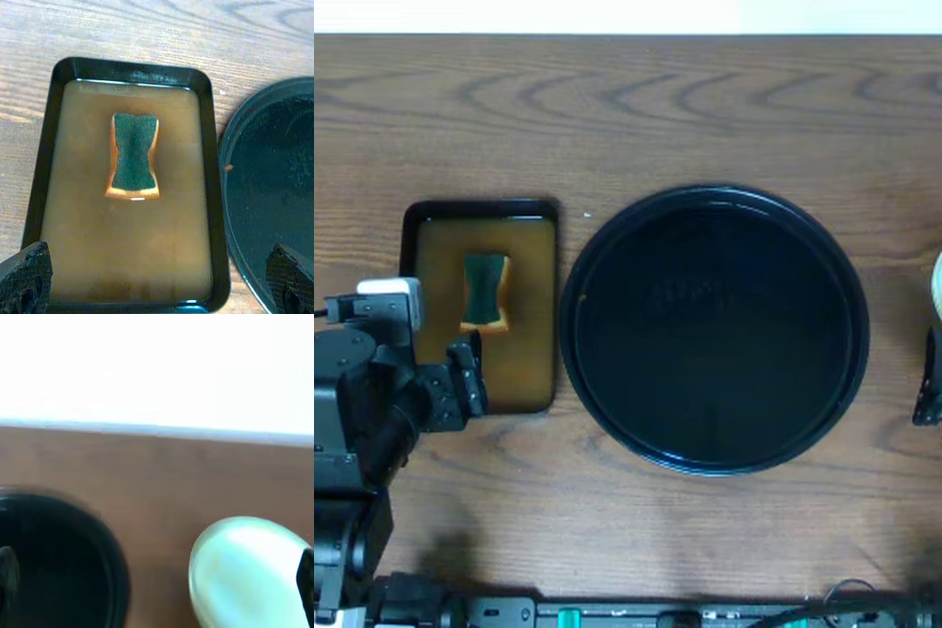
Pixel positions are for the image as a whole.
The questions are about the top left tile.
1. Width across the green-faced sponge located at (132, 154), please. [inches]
Approximately 1.8 inches.
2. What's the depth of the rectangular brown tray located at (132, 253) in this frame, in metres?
0.287 metres from the camera.
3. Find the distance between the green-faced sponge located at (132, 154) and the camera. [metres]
About 0.301 metres from the camera.
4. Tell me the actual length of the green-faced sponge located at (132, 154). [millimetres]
around 94 millimetres
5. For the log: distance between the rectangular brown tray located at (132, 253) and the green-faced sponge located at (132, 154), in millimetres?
101 millimetres
